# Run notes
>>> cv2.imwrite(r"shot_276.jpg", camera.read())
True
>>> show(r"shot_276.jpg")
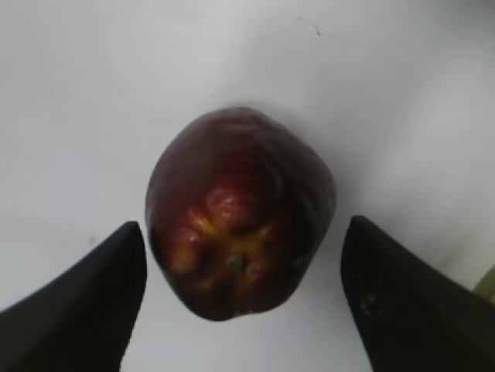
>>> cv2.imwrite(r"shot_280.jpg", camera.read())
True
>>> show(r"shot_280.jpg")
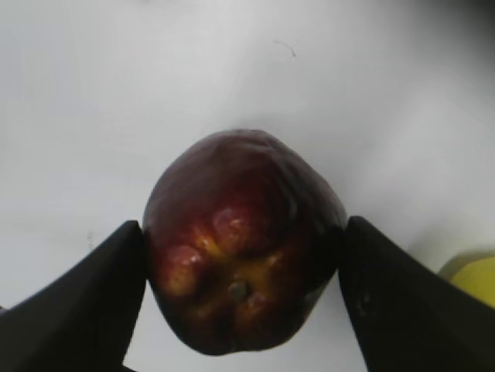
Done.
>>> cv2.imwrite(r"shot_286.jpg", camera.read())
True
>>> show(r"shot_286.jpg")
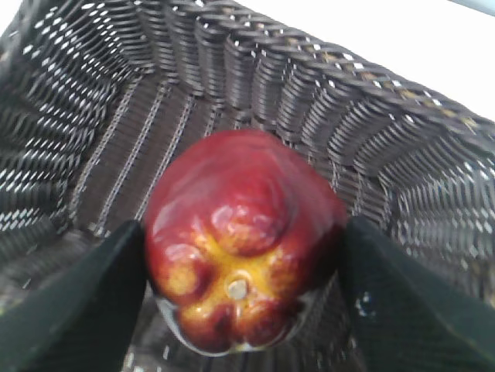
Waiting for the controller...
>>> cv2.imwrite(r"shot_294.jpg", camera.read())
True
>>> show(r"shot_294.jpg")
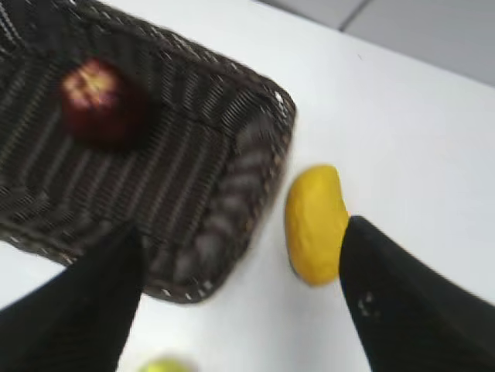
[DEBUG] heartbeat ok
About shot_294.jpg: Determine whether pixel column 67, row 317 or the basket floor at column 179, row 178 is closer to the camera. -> pixel column 67, row 317
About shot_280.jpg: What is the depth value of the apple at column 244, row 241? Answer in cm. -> roughly 9.3cm
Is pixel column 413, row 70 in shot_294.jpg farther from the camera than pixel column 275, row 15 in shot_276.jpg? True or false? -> true
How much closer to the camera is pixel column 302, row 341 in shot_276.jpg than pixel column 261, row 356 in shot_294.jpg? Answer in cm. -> 15.2cm
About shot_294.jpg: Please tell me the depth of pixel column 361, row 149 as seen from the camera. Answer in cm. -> roughly 39.2cm
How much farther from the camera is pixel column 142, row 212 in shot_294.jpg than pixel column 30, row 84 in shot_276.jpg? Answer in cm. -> 20.9cm
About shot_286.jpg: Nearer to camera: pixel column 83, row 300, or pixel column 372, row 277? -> pixel column 83, row 300
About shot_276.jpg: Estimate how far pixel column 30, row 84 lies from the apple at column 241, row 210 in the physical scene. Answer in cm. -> roughly 12.4cm
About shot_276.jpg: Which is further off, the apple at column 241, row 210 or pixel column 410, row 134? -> pixel column 410, row 134
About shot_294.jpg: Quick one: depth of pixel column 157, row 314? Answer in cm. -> roughly 35.6cm
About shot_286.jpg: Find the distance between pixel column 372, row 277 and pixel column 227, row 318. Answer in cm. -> roughly 3.9cm
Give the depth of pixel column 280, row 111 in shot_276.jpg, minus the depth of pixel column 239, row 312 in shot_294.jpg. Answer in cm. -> -20.5cm
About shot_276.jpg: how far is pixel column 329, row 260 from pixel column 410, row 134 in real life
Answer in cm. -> roughly 6.8cm
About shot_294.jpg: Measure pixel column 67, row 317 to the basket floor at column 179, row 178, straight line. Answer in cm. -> roughly 31.4cm
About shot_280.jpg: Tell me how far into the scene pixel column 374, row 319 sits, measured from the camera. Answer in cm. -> roughly 9.6cm
